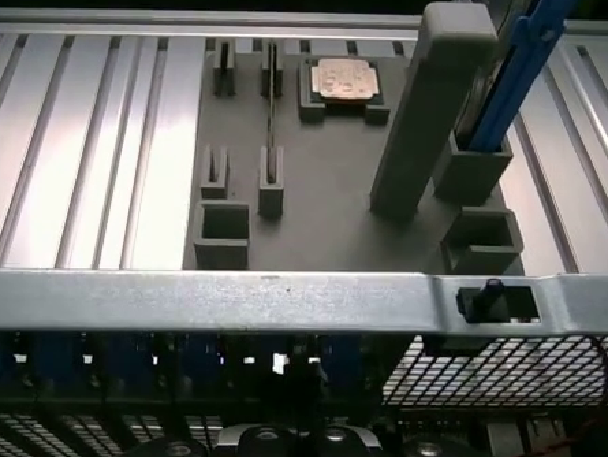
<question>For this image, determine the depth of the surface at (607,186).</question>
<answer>395 millimetres</answer>
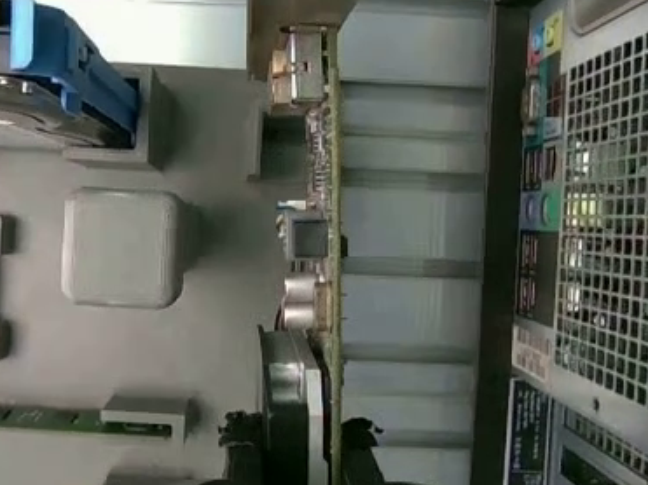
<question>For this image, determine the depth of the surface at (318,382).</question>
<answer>136 millimetres</answer>
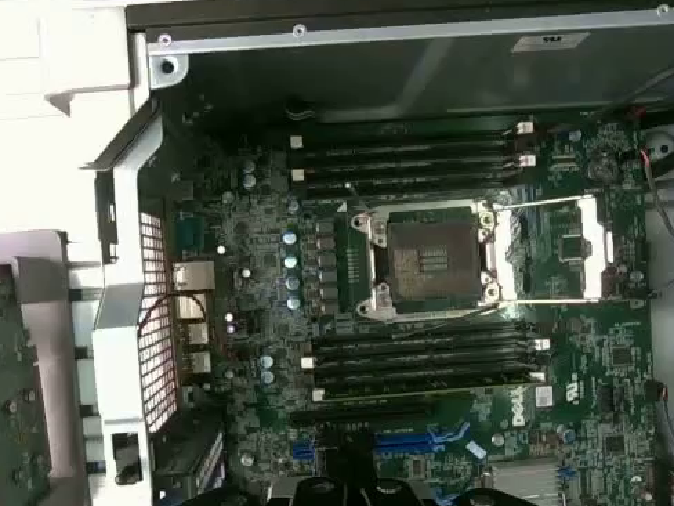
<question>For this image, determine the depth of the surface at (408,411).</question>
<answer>349 millimetres</answer>
